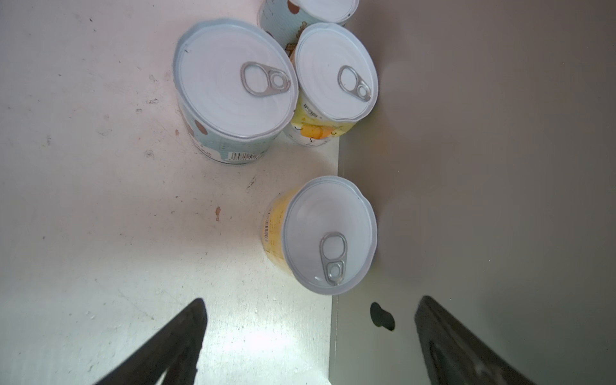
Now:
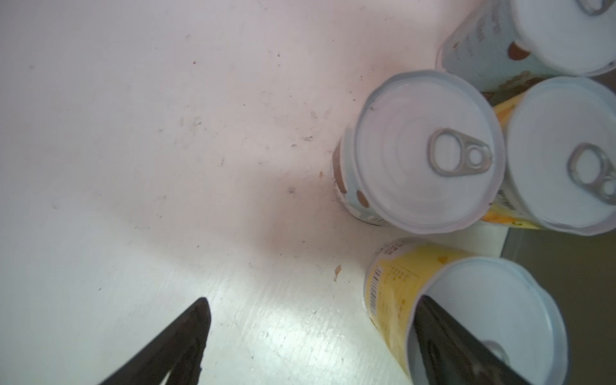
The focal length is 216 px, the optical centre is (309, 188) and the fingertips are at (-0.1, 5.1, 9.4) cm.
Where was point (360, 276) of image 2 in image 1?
[241, 210]
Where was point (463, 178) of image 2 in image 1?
[273, 97]
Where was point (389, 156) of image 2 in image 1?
[212, 88]
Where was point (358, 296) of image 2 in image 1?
[243, 227]
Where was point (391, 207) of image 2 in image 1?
[225, 128]
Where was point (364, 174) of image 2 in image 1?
[194, 105]
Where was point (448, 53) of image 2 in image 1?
[261, 15]
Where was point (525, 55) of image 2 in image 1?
[297, 9]
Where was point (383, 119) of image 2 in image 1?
[198, 59]
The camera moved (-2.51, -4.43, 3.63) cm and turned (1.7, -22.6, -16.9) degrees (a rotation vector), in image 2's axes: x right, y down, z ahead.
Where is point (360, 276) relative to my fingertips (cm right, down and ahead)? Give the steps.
Same point in image 1: (241, 210)
Lens distortion: small
With the camera's turn undone = (241, 210) rotated by (-1.7, 22.6, 16.9) degrees = (323, 208)
Shift in y = 208 − 276 = -68 px
Pixels from centre = 208 − 188 = 20 px
Depth = (focal length × move down − pixels from centre × move ahead) / shift = (216 × (-4.43) − 20 × 3.63) / (-68) = (-956.88 − 72.6) / (-68) = -1029.48 / (-68) = 15.1 cm
Right of the camera ≈ 3.6 cm
Down from the camera ≈ 5.7 cm
From the fingertips = (right, down, depth) − fingertips = (3.6, 5.7, 15.1) − (-0.1, 5.1, 9.4) = (3.7, 0.6, 5.7) cm
Between the fingers? no
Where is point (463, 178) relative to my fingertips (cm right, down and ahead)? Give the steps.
Same point in image 1: (273, 97)
Lens distortion: small
With the camera's turn undone = (273, 97) rotated by (-1.7, 22.6, 16.9) degrees = (386, 107)
Shift in x = 386 − 463 = -77 px
Pixels from centre = 386 − 309 = 77 px
Depth = (focal length × move right − pixels from centre × move ahead) / shift = (216 × (-2.51) − 77 × 3.63) / (-77) = (-542.16 − 279.51) / (-77) = -821.67 / (-77) = 10.7 cm
Right of the camera = (x − centre x) × depth / focal length = (463 − 309) × 10.7 / 216 = 7.6 cm
Down from the camera = (y − centre y) × depth / focal length = (178 − 188) × 10.7 / 216 = -0.5 cm
From the fingertips = (right, down, depth) − fingertips = (7.6, -0.5, 10.7) − (-0.1, 5.1, 9.4) = (7.7, -5.6, 1.3) cm
Between the fingers? no
